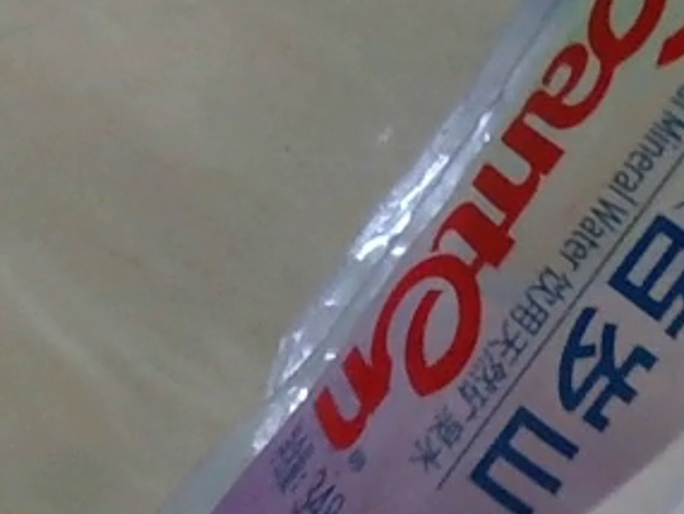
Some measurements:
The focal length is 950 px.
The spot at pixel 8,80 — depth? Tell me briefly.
It's roughly 10.8 centimetres from the lens.
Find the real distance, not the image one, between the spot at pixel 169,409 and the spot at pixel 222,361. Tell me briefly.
Best guess: 0.9 centimetres.
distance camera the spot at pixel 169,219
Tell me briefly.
11.3 centimetres, roughly.
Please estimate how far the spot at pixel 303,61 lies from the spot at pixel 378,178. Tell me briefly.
About 1.6 centimetres apart.
